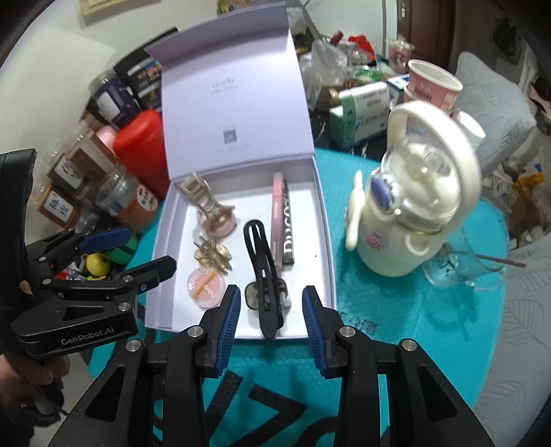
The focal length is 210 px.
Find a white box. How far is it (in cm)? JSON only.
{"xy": [232, 75], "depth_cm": 24.2}
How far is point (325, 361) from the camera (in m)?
0.066
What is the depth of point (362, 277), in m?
0.244
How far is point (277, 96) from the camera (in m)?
0.246
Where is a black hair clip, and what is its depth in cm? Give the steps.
Location: (264, 295)
Edges: (265, 232), (267, 338)
Span in the image = √((267 - 265)² + (338 - 232)²) = 106 px
Real span ≈ 10.0 cm
Distance from the camera = focal length × real span / span in the image = 210 × 10.0 / 106 = 19.8 cm
